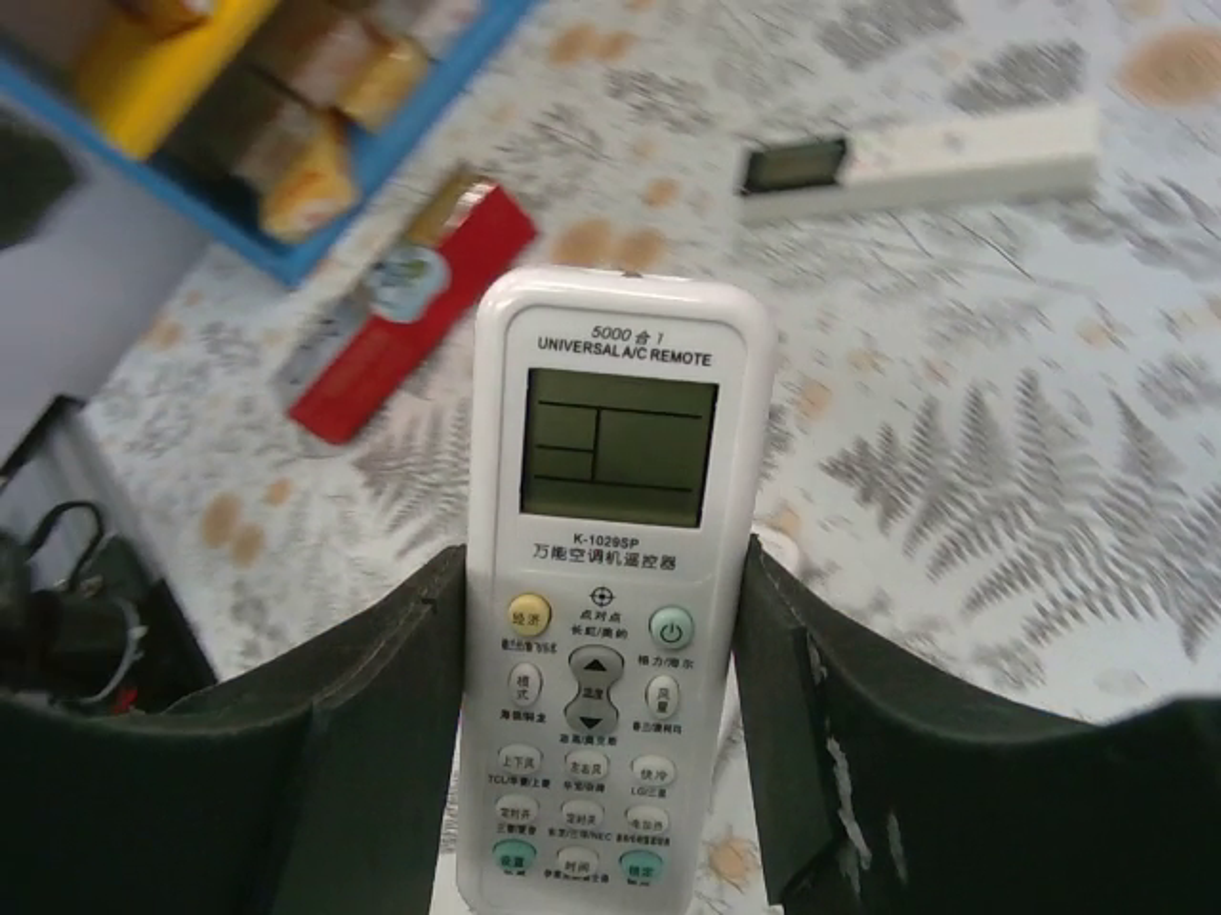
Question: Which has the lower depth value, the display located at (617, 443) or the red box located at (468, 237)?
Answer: display

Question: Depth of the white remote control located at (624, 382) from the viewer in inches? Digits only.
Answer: 4.7

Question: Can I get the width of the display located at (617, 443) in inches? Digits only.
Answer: 1.2

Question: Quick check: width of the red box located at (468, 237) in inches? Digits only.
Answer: 2.2

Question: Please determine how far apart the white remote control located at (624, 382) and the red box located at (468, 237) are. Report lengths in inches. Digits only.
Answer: 13.7

